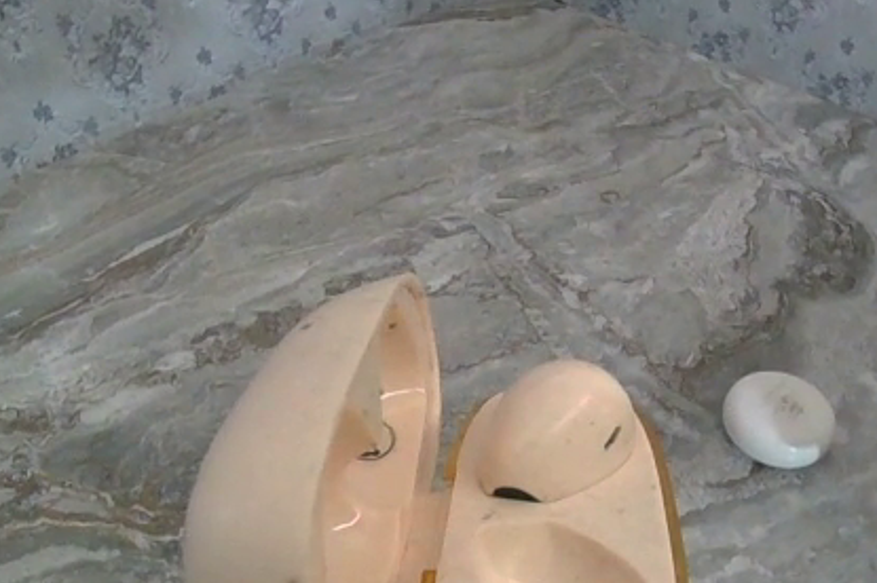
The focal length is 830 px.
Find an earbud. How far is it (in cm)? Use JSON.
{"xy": [563, 427], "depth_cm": 8.1}
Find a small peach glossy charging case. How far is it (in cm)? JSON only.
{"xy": [544, 575], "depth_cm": 7.2}
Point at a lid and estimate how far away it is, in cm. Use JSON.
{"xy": [305, 522], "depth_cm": 5.5}
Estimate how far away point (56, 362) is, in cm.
37.5
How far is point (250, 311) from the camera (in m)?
0.409
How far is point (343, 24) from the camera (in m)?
0.656
